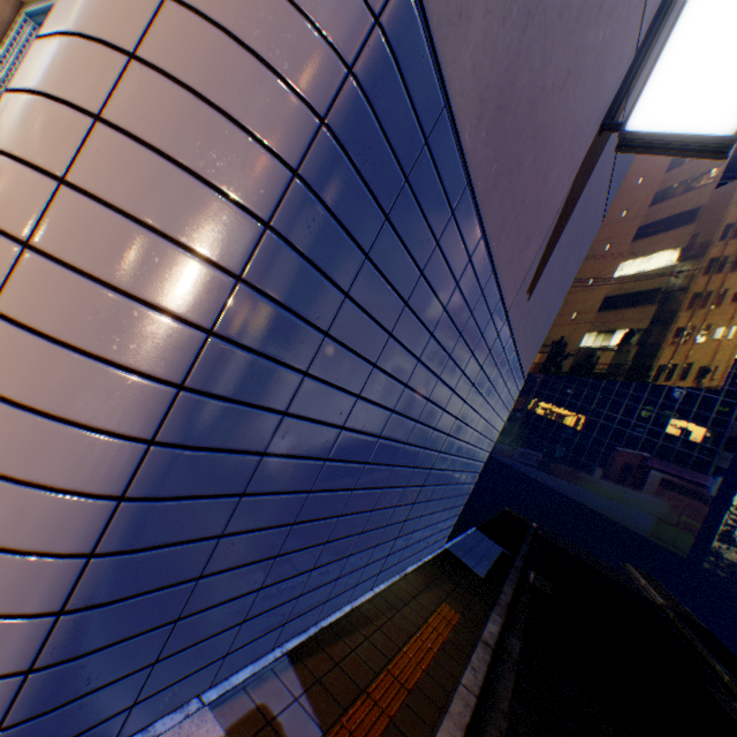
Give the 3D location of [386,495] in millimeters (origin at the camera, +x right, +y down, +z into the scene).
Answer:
(209, 1491, 4316)

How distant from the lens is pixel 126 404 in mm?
1547

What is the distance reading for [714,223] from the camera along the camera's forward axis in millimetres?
23547

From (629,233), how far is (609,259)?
243cm

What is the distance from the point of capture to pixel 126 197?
4.69 ft

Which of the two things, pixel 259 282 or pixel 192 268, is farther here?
pixel 259 282

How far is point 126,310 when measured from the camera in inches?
58.2

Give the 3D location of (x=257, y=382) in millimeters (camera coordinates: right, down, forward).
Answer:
(-601, 78, 1992)

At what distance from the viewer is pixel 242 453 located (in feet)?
6.92

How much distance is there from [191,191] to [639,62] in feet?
25.2

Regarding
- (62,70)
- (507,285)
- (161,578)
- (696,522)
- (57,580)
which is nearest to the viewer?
(62,70)

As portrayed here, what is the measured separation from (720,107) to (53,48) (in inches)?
282

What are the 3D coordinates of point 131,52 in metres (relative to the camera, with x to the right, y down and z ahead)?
(-0.92, -1.22, 1.43)

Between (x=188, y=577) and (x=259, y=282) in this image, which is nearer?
(x=259, y=282)

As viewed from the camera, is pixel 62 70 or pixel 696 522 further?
pixel 696 522

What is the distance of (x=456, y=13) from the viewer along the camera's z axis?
7.06 feet

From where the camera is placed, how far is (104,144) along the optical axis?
1414 mm

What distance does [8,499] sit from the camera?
1.42m

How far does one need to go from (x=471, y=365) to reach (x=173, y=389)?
409cm

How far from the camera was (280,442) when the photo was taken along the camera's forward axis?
2.35m

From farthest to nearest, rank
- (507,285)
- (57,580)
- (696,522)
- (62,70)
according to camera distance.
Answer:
(696,522), (507,285), (57,580), (62,70)

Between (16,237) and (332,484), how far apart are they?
2498mm

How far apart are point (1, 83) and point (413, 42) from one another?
3808mm
